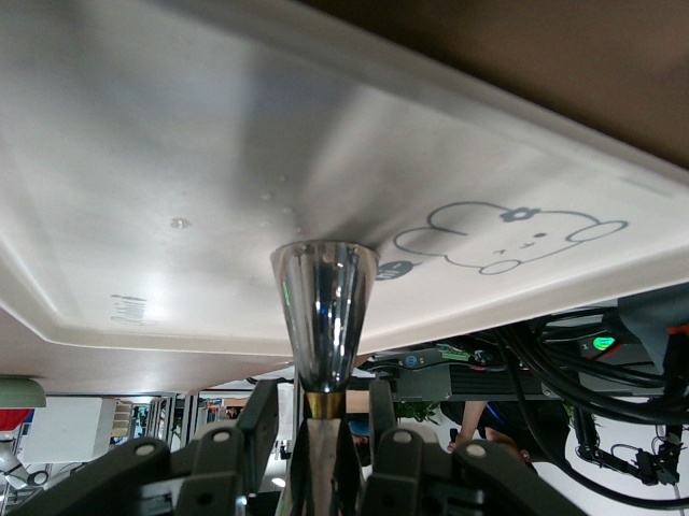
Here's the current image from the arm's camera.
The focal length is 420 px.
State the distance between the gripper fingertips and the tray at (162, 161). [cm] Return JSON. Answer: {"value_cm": 11.5}
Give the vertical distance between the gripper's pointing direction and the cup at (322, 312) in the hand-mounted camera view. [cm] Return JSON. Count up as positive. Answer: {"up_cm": 4.8}
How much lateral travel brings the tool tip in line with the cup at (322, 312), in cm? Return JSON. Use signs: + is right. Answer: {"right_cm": 0.2}
